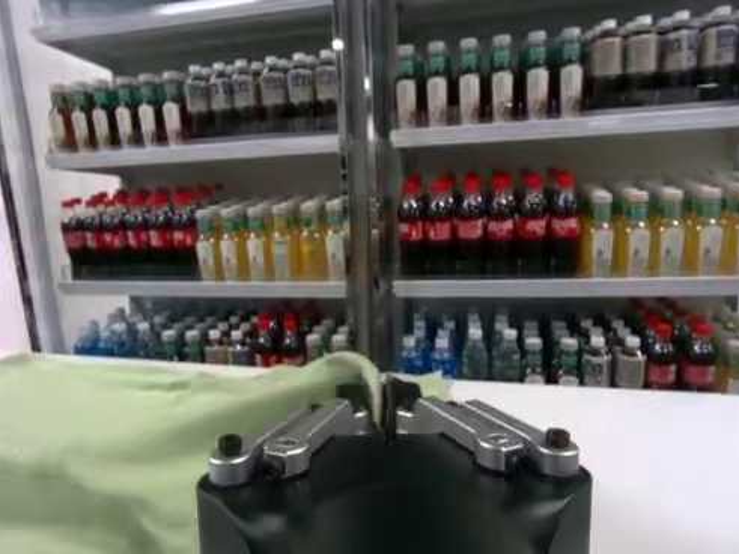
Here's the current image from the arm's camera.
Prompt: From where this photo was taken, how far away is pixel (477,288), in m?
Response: approx. 1.166 m

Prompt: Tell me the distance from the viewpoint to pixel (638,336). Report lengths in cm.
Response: approx. 118.2 cm

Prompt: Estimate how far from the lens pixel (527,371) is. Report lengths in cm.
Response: approx. 117.4 cm

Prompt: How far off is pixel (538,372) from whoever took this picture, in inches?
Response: approx. 46.1 in

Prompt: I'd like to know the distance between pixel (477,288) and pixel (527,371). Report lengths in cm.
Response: approx. 23.1 cm

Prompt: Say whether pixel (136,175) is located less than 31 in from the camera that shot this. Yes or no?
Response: no

